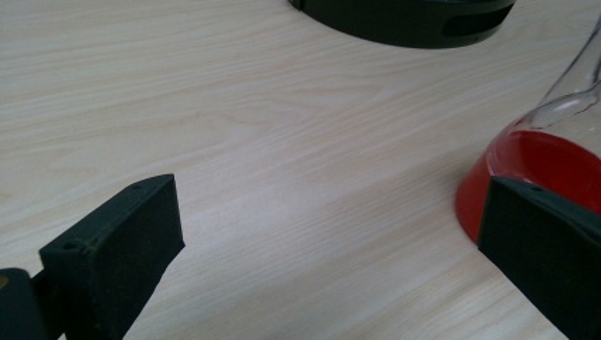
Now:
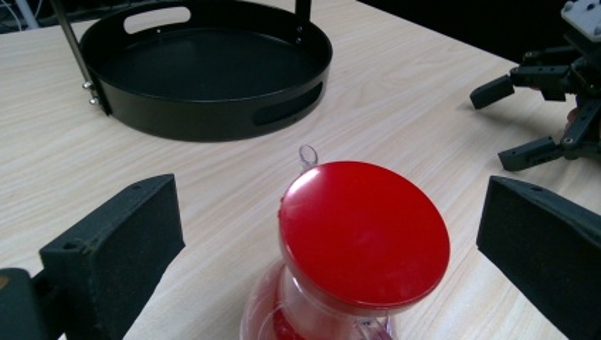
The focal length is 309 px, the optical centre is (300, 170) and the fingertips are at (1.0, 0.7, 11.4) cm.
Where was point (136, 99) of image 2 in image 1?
out of view
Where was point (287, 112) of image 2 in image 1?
[474, 28]
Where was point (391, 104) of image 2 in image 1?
[579, 43]
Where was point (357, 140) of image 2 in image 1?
[542, 69]
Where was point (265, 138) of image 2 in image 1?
[447, 50]
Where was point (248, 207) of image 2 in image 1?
[438, 101]
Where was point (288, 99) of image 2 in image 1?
[480, 13]
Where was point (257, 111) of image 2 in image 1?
[449, 19]
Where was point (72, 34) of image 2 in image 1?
out of view
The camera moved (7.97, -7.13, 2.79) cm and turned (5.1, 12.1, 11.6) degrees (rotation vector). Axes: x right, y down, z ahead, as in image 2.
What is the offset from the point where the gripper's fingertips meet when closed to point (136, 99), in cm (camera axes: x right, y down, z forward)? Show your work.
Match in image 1: out of view, so can't triangulate
Estimated depth: about 24.0 cm
Right of the camera = (x - centre x) * depth / focal length = (136 - 300) * 24.0 / 309 = -12.7 cm
Down from the camera = (y - centre y) * depth / focal length = (99 - 170) * 24.0 / 309 = -5.5 cm
From the fingertips = (right, down, depth) - fingertips = (-12.7, -5.5, 24.0) - (1.0, 0.7, 11.4) = (-13.7, -6.2, 12.6) cm
Between the fingers? no
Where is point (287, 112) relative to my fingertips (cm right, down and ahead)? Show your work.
Match in image 1: (474, 28)
Lens distortion: small
With the camera's turn undone = (474, 28) rotated by (-5.1, -12.1, -11.6) degrees = (367, 48)
Shift in x = 367 - 287 = 80 px
Pixels from centre = 367 - 300 = 67 px
Depth = (focal length * move right - pixels from centre * move ahead) / shift = (309 * 7.97 - 67 * 2.79) / 80 = (2462.73 - 186.93) / 80 = 2275.8 / 80 = 28.4 cm
Right of the camera = (x - centre x) * depth / focal length = (287 - 300) * 28.4 / 309 = -1.2 cm
Down from the camera = (y - centre y) * depth / focal length = (112 - 170) * 28.4 / 309 = -5.3 cm
From the fingertips = (right, down, depth) - fingertips = (-1.2, -5.3, 28.4) - (1.0, 0.7, 11.4) = (-2.2, -6.0, 17.0) cm
Between the fingers? no
